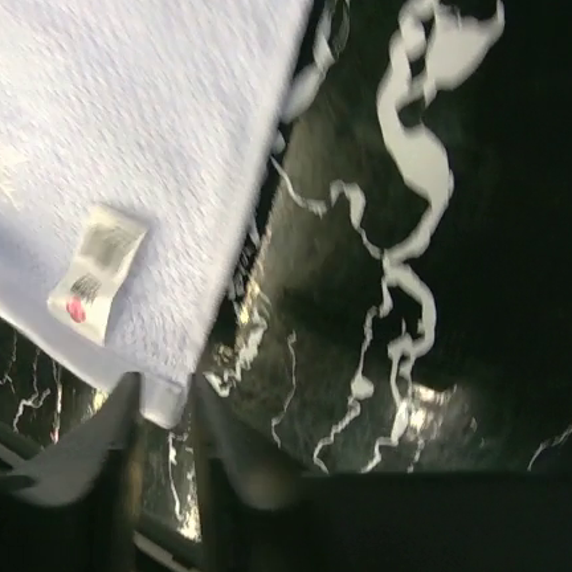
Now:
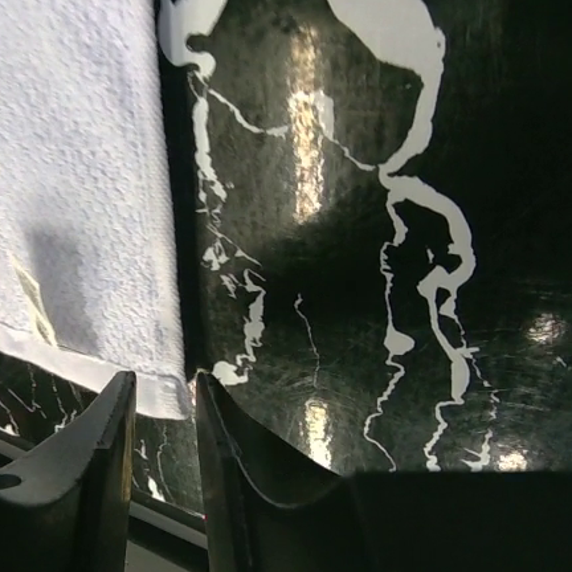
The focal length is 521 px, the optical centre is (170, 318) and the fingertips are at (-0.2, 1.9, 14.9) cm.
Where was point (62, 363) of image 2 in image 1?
[63, 345]
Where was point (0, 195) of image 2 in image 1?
[76, 182]
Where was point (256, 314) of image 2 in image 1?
[254, 342]
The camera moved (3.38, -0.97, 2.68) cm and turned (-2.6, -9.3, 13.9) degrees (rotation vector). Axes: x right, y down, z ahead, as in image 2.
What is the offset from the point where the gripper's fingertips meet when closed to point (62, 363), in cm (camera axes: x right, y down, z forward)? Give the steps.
Same point in image 1: (63, 345)
Lens distortion: small
With the camera's turn undone = (63, 345) rotated by (2.6, 9.3, -13.9) degrees = (155, 336)
Disparity in x = 155 - 62 = 93 px
Pixels from centre = 155 - 170 = -15 px
Depth = (focal length × move right - pixels from centre × move ahead) / disparity = (521 × 3.38 - (-15) × 2.68) / 93 = (1760.98 - (-40.2)) / 93 = 1801.18 / 93 = 19.4 cm
Right of the camera = (x - centre x) × depth / focal length = (62 - 170) × 19.4 / 521 = -4.0 cm
Down from the camera = (y - centre y) × depth / focal length = (363 - 318) × 19.4 / 521 = 1.7 cm
Offset = (right, down, depth) - fingertips = (-4.0, 1.7, 19.4) - (-0.2, 1.9, 14.9) = (-3.8, -0.2, 4.5) cm
If I closed now, would that point be between the fingertips? no
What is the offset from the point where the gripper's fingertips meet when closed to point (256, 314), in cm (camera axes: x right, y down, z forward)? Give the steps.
Same point in image 1: (254, 342)
Lens distortion: small
With the camera's turn undone = (254, 342) rotated by (2.6, 9.3, -13.9) degrees = (344, 287)
Disparity in x = 344 - 256 = 88 px
Pixels from centre = 344 - 170 = 174 px
Depth = (focal length × move right - pixels from centre × move ahead) / disparity = (521 × 3.38 - 174 × 2.68) / 88 = (1760.98 - 466.32) / 88 = 1294.66 / 88 = 14.7 cm
Right of the camera = (x - centre x) × depth / focal length = (256 - 170) × 14.7 / 521 = 2.4 cm
Down from the camera = (y - centre y) × depth / focal length = (314 - 318) × 14.7 / 521 = -0.1 cm
Offset = (right, down, depth) - fingertips = (2.4, -0.1, 14.7) - (-0.2, 1.9, 14.9) = (2.6, -2.0, -0.2) cm
If I closed now, would that point be between the fingertips? maybe
